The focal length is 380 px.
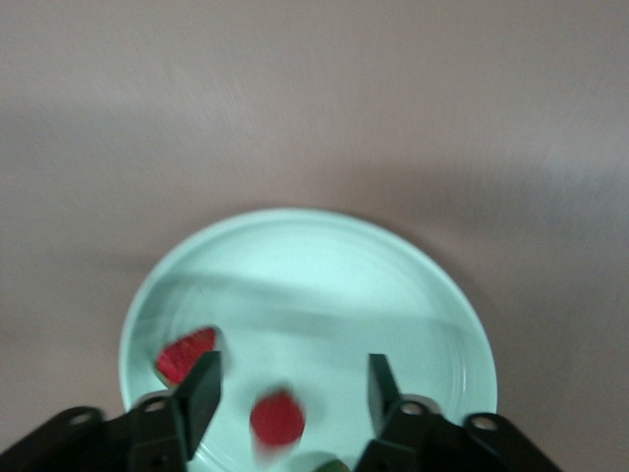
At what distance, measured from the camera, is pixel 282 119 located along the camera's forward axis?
7.74 inches

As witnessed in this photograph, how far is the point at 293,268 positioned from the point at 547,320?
0.141 m

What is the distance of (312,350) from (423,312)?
6.7 cm

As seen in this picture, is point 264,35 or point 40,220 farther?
point 40,220

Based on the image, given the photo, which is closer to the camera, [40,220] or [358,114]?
[358,114]

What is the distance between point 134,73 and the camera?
7.84 inches

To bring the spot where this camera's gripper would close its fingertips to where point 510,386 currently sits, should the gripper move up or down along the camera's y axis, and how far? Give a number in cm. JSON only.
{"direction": "down", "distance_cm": 2.1}

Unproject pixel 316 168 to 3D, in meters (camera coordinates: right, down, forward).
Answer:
(0.000, -0.037, 0.200)

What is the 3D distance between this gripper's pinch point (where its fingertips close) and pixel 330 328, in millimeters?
55

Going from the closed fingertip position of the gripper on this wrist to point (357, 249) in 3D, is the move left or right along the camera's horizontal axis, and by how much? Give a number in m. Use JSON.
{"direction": "right", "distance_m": 0.031}

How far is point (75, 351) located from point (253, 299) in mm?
128

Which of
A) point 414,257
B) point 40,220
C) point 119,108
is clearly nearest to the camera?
point 414,257

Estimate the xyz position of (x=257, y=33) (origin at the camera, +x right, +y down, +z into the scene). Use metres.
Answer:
(-0.030, -0.103, 0.189)

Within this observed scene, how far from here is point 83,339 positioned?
0.240 meters

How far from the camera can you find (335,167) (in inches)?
7.83

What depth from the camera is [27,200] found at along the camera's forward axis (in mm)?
222

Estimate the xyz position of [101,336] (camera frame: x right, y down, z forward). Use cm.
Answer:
(-13.6, 6.1, 23.8)

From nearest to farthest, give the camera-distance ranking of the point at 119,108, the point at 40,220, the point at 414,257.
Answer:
1. the point at 414,257
2. the point at 119,108
3. the point at 40,220

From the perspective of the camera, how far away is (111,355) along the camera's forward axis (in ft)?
0.788

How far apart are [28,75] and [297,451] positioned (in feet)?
0.870

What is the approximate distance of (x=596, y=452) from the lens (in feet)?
0.717

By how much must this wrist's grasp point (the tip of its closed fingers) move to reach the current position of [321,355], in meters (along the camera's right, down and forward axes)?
(0.013, 0.004, 0.055)

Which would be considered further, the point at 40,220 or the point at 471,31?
the point at 40,220

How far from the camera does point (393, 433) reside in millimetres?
100

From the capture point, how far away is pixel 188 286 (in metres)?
0.213

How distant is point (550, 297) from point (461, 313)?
5.8cm
